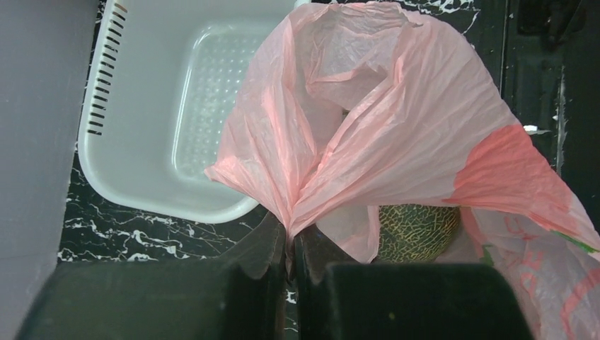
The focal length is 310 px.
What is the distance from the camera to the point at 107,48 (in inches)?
16.15

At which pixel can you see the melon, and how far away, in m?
(414,230), 0.308 m

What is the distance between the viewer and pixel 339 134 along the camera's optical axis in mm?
105

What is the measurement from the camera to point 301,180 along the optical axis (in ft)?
0.355

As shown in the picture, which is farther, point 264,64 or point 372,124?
point 264,64

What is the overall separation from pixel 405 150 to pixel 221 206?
300mm

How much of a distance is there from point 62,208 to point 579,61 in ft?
2.831

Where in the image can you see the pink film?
(368, 127)

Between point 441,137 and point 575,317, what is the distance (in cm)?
16.4

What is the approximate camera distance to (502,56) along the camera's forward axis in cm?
41.1

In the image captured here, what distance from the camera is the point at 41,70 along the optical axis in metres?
0.531

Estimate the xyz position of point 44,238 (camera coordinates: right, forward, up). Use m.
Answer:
(-0.463, 0.558, -0.121)

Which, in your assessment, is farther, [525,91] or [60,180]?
[60,180]

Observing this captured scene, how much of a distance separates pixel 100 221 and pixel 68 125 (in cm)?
20.0

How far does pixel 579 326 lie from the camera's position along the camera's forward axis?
17.8 cm

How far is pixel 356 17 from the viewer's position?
14.7cm

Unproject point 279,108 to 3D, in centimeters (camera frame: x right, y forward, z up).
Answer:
(-0.6, 12.2, 2.6)

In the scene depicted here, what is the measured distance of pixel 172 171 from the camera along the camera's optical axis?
517 millimetres

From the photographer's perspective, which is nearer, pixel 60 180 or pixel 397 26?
pixel 397 26
